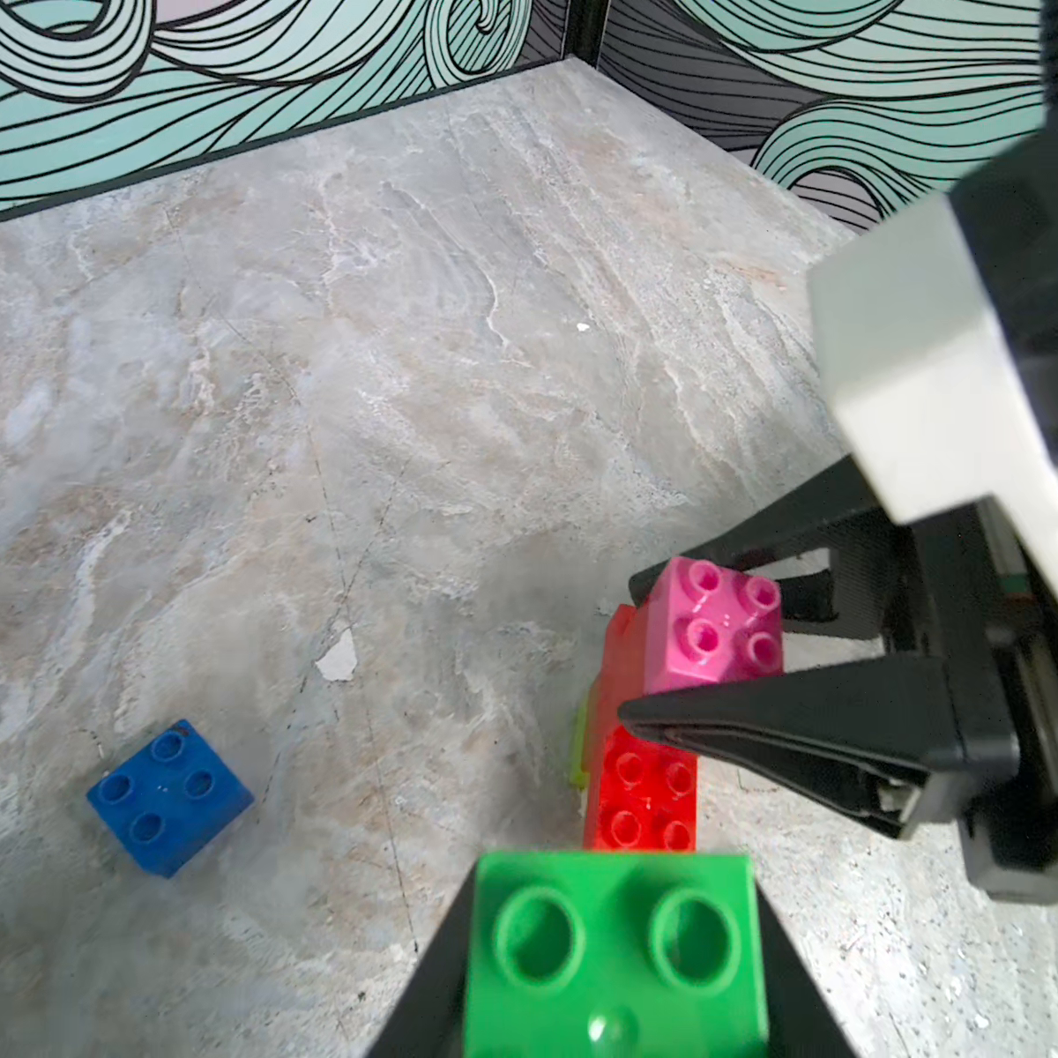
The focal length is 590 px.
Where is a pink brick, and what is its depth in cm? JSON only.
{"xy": [712, 622], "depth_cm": 14.9}
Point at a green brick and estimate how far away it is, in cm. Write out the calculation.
Pixel: (618, 945)
Edges: (470, 954), (760, 954)
Apparent size = 760 - 470 = 290 px
Real size ~ 3.0 cm
Distance from the camera = focal length * real size / apparent size = 590 * 3.0 / 290 = 6.1 cm
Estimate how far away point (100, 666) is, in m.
0.223
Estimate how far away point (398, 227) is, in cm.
39.9
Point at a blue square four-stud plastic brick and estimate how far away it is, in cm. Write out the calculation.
Pixel: (171, 795)
Edges: (132, 757), (207, 843)
Apparent size = sqrt((207 - 132)**2 + (843 - 757)**2) = 114 px
Real size ~ 3.6 cm
Distance from the camera = focal length * real size / apparent size = 590 * 3.6 / 114 = 18.6 cm
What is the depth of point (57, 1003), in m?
0.173
